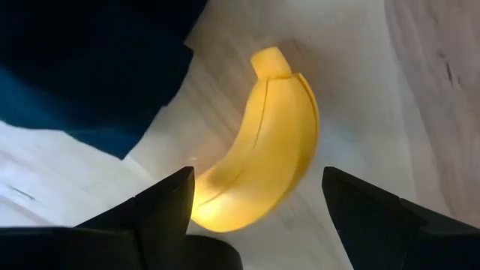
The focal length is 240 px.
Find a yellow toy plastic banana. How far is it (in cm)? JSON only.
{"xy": [262, 150], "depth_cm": 9.3}
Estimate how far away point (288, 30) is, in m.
0.098
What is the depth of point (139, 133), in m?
0.098
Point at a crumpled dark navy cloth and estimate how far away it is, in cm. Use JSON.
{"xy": [82, 67], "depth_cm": 6.3}
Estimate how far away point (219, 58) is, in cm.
10.4
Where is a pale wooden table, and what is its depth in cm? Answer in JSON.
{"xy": [420, 89], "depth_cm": 11.7}
